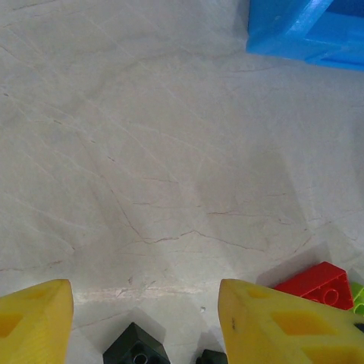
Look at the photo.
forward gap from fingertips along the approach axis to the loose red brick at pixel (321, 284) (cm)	8.8
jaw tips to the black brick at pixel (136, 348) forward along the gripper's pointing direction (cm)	5.5
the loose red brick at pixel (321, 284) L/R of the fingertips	right
